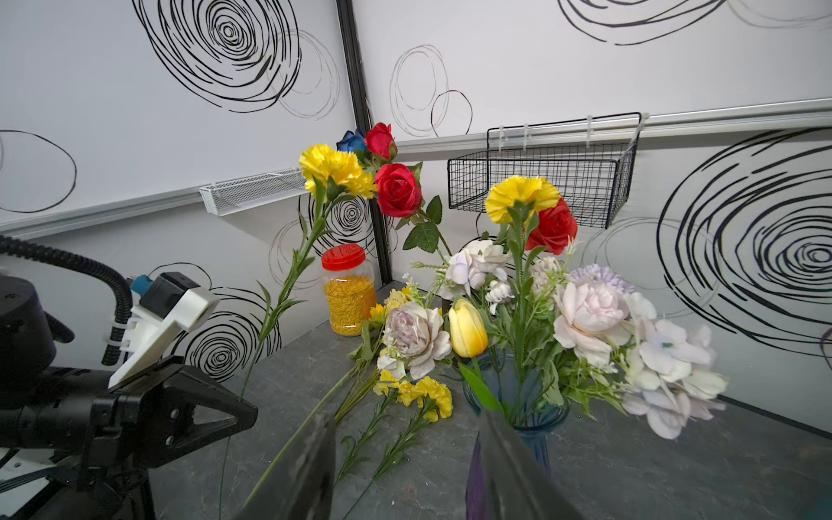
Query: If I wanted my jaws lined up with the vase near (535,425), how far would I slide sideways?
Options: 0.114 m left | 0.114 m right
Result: 0.114 m right
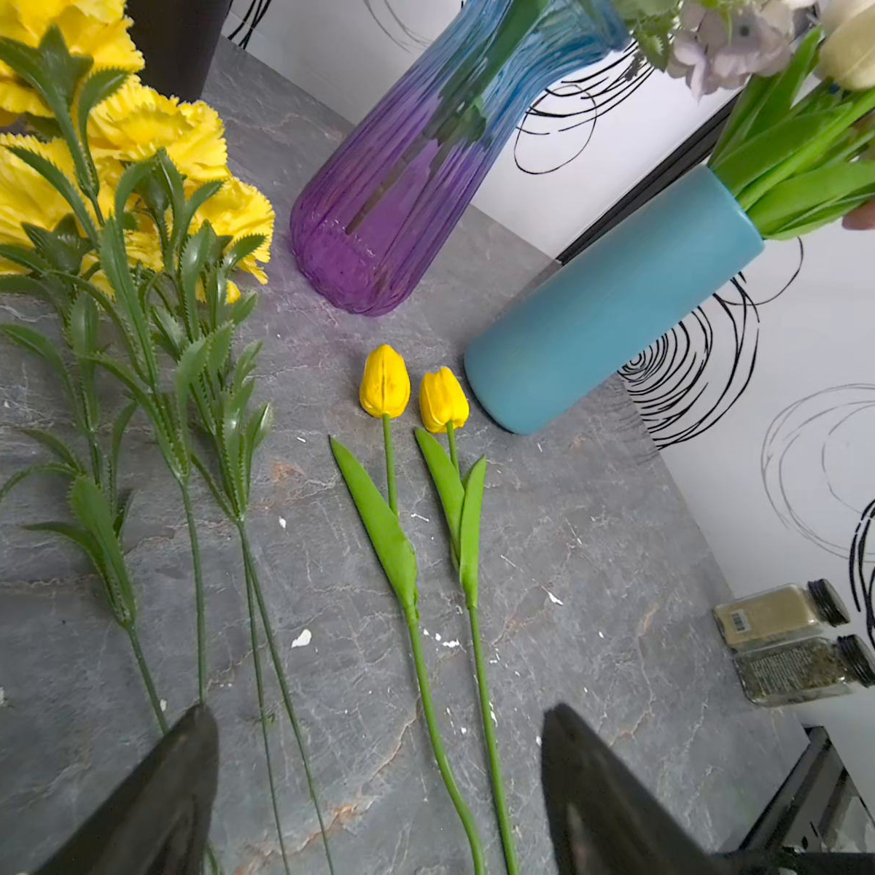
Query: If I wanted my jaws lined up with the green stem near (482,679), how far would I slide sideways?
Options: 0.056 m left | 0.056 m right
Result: 0.056 m right
